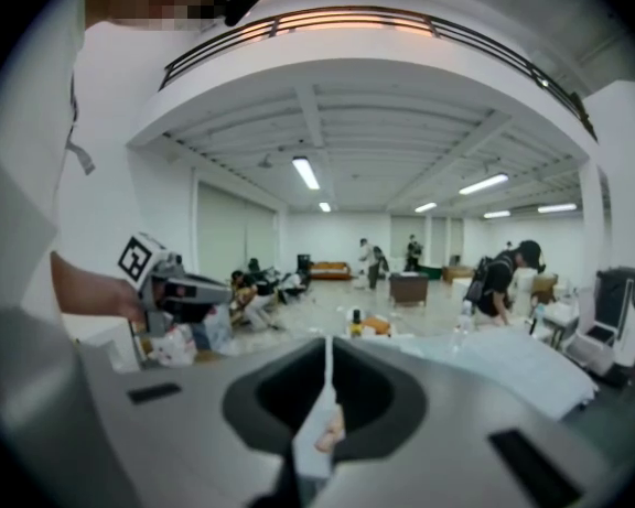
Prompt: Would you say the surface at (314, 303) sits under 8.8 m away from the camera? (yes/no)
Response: yes

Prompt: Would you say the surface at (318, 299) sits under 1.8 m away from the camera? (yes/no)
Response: no

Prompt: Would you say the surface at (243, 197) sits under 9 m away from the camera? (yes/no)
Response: yes

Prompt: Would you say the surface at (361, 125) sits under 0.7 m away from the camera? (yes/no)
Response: no

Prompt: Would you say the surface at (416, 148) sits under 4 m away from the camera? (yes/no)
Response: yes

